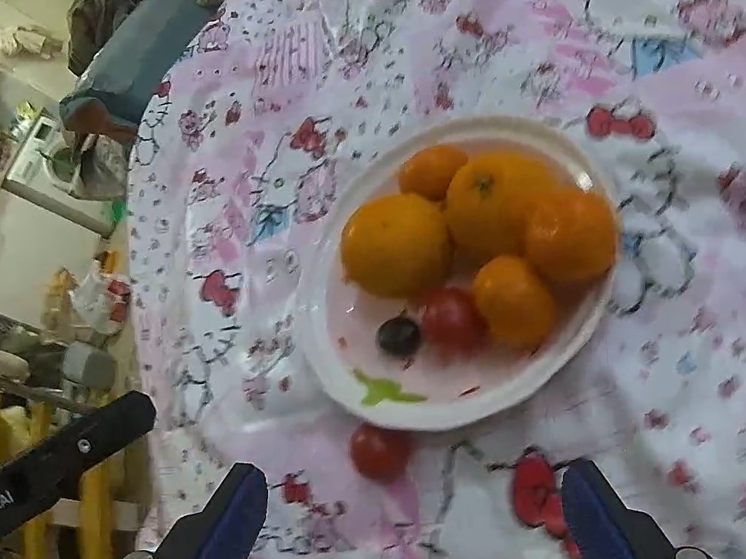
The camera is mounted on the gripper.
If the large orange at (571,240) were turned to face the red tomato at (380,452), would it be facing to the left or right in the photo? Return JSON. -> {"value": "left"}
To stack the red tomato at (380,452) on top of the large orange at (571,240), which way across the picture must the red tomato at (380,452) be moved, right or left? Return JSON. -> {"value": "right"}
